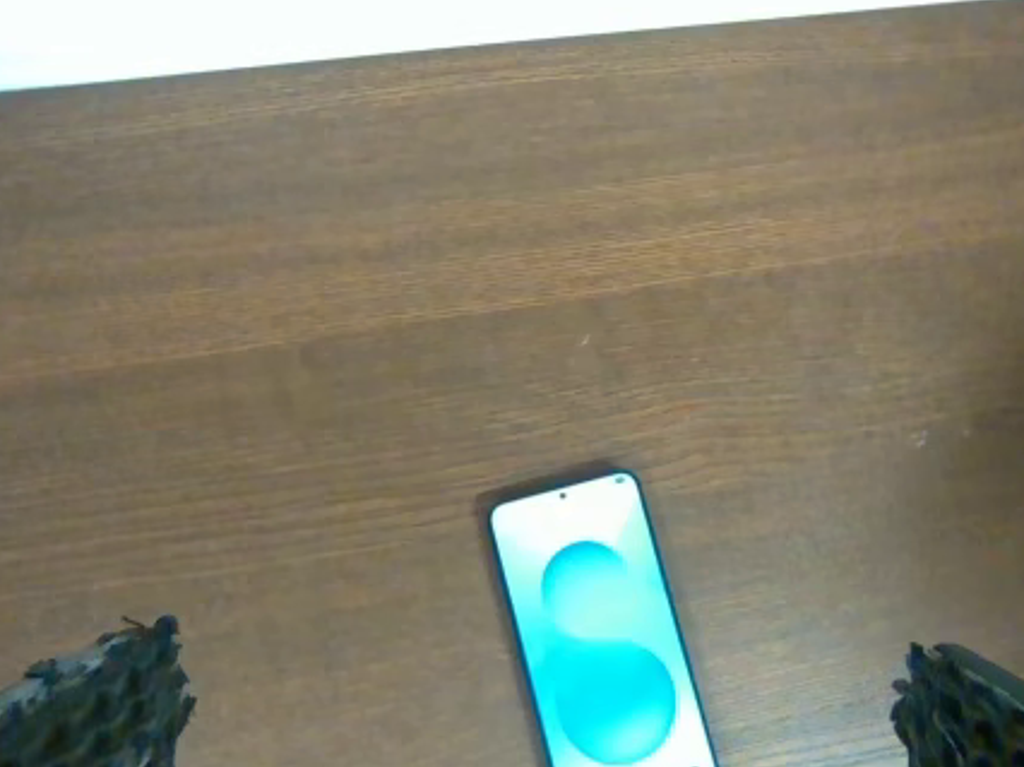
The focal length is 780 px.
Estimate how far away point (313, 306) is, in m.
0.384
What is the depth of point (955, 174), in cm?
44.1
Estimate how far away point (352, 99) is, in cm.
40.6
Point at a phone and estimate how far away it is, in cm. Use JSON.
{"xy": [585, 580], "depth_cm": 36.7}
